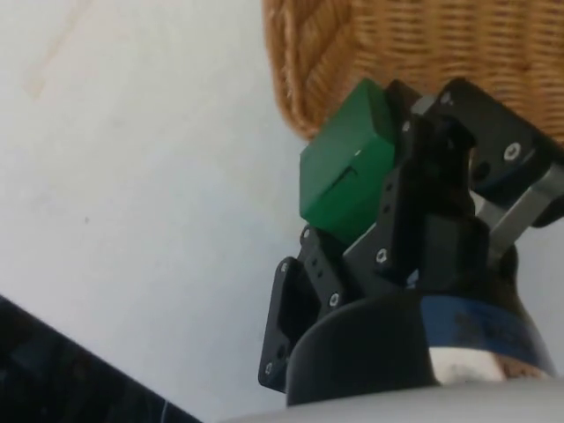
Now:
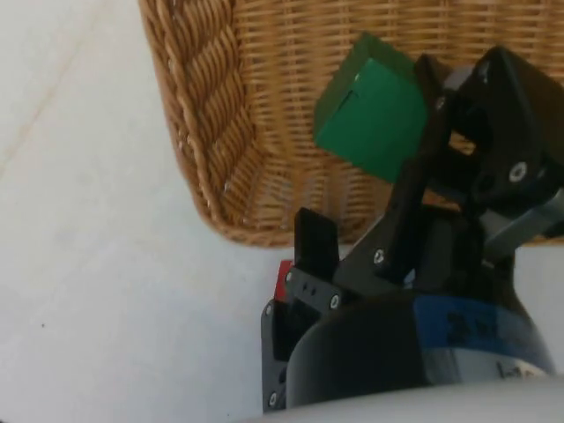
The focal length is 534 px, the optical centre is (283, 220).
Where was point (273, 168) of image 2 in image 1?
[361, 63]
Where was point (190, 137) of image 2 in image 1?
[284, 7]
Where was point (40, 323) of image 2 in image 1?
[85, 213]
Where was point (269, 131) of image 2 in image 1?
[365, 16]
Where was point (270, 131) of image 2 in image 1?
[366, 16]
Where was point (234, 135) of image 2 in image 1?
[327, 15]
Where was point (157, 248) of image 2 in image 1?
[216, 145]
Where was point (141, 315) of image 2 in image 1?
[189, 216]
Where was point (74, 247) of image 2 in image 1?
[128, 134]
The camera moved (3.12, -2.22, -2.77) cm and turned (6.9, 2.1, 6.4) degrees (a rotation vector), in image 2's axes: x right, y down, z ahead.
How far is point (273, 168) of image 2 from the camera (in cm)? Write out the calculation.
Same point in image 1: (361, 63)
Lens distortion: small
With the camera's turn undone = (361, 63) rotated by (-6.9, -2.1, -6.4) degrees = (325, 125)
Disparity in x = 325 - 273 = 52 px
Pixels from centre = 325 - 283 = 42 px
Depth = (focal length × move right - pixels from centre × move ahead) / disparity = (534 × 3.12 - 42 × (-2.77)) / 52 = (1666.08 - (-116.34)) / 52 = 1782.42 / 52 = 34.3 cm
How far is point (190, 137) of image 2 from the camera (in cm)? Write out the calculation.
Same point in image 1: (284, 7)
Lens distortion: small
With the camera's turn undone = (284, 7) rotated by (-6.9, -2.1, -6.4) degrees = (245, 80)
Disparity in y = 80 - 137 = -57 px
Pixels from centre = 80 - 220 = -140 px
Depth = (focal length × move down - pixels from centre × move ahead) / disparity = (534 × (-2.22) - (-140) × (-2.77)) / (-57) = (-1185.48 - 387.8) / (-57) = -1573.28 / (-57) = 27.6 cm
